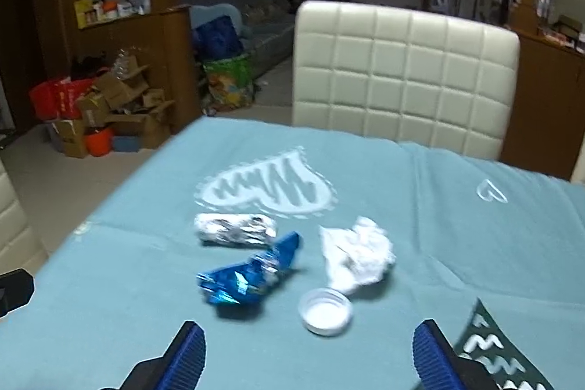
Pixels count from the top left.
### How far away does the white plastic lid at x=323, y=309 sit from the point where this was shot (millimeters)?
293 mm

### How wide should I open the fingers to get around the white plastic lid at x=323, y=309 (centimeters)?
4 cm

